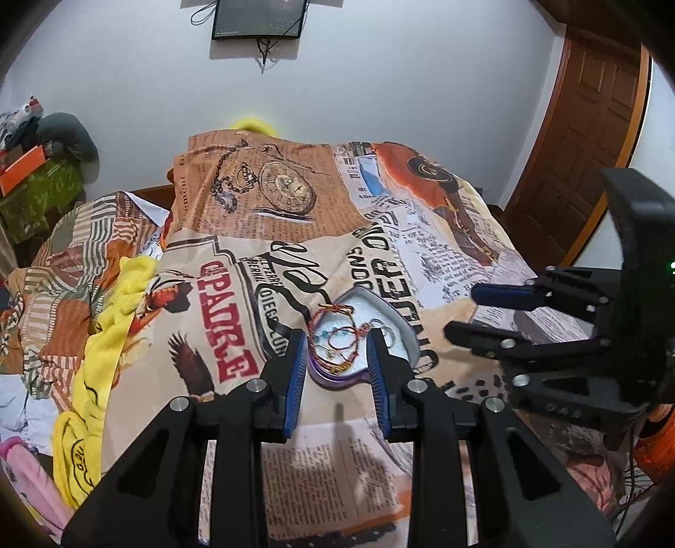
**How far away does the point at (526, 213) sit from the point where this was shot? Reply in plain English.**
Roughly 169.1 cm.

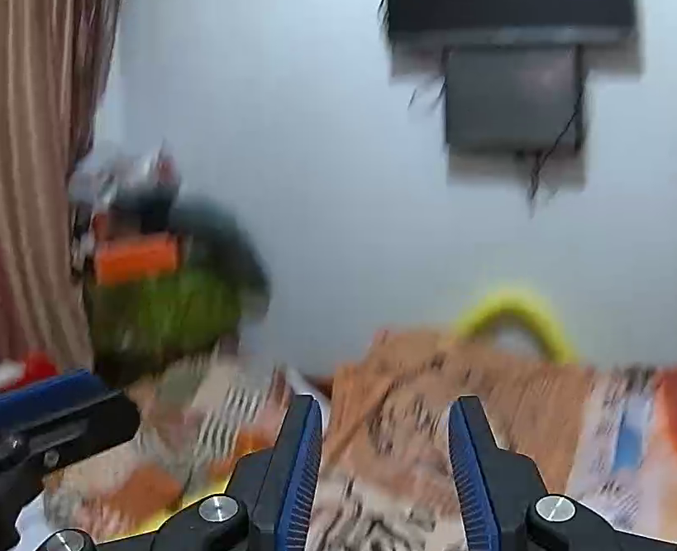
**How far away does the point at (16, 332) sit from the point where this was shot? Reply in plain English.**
Roughly 161.7 cm.

